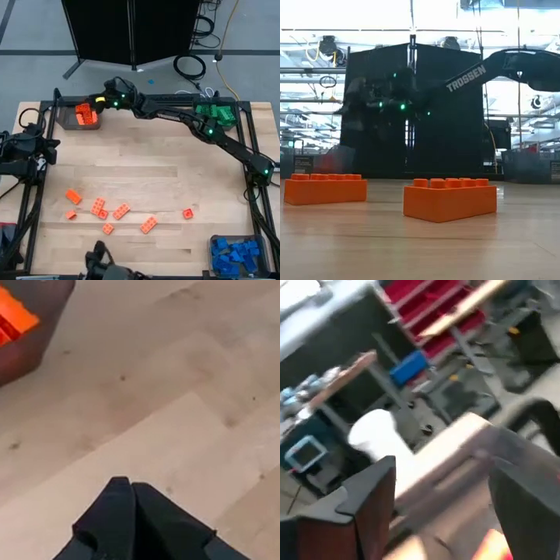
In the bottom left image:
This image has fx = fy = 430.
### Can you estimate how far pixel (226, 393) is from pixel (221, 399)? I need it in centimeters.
about 0.9 centimeters

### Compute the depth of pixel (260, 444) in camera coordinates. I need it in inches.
about 14.8 inches

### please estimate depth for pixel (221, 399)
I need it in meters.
about 0.388 meters

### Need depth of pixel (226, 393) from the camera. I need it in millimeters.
about 393 millimeters

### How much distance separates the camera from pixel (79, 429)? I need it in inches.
about 12.8 inches

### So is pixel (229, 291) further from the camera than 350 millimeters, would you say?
yes

